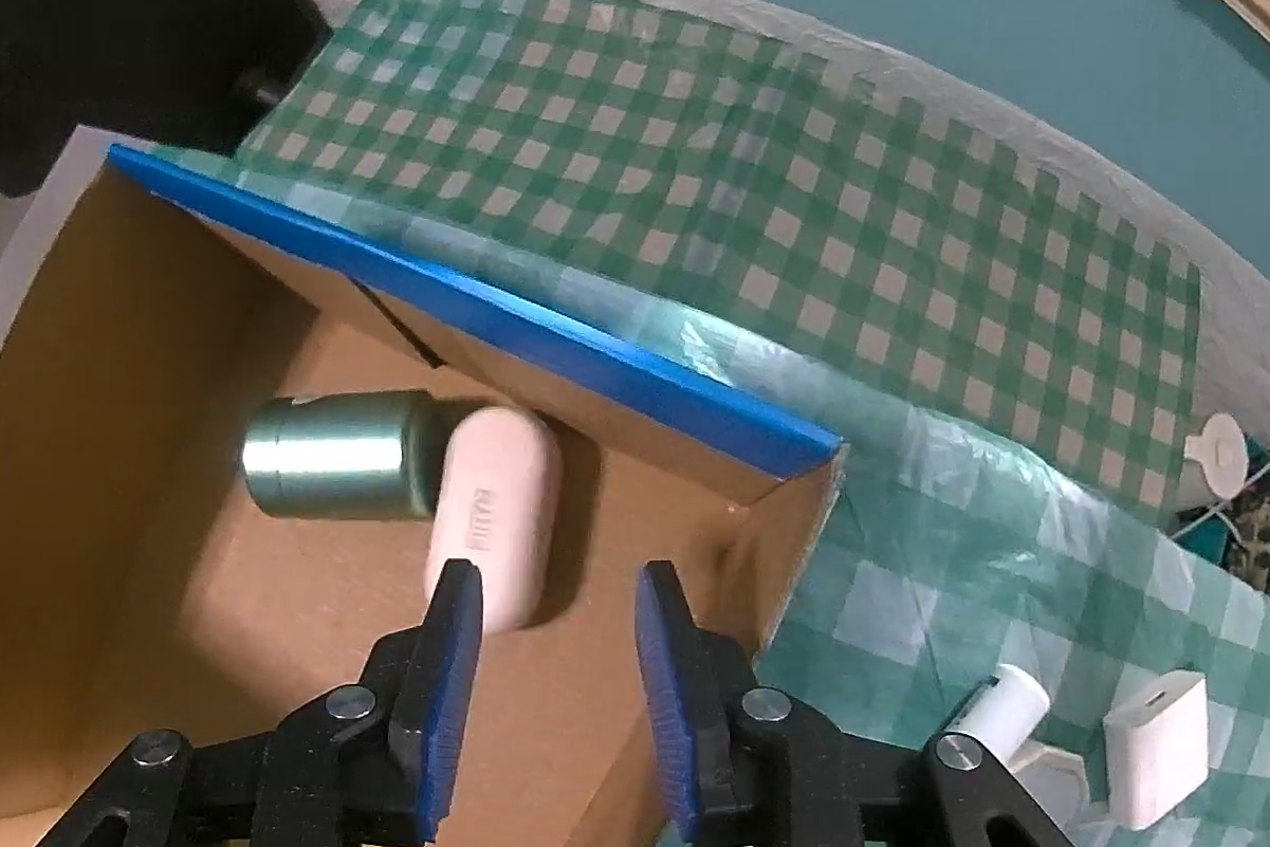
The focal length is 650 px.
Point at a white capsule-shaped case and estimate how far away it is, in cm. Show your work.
Position in the image: (492, 522)
Opposite edges: (436, 510), (552, 531)
Span in the image = sqrt((552 - 436)**2 + (531 - 510)**2) = 118 px
Physical span ~ 3.8 cm
Depth = focal length * physical span / span in the image = 650 * 3.8 / 118 = 20.9 cm
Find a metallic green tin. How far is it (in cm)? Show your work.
Position in the image: (342, 456)
Opposite edges: (344, 393), (344, 518)
Span in the image = 518 - 393 = 125 px
Physical span ~ 4.1 cm
Depth = focal length * physical span / span in the image = 650 * 4.1 / 125 = 21.3 cm
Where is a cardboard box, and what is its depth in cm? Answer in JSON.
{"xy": [56, 475], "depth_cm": 19.1}
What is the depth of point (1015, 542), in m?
0.197
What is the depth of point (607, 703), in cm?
20.8
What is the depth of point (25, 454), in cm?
17.4
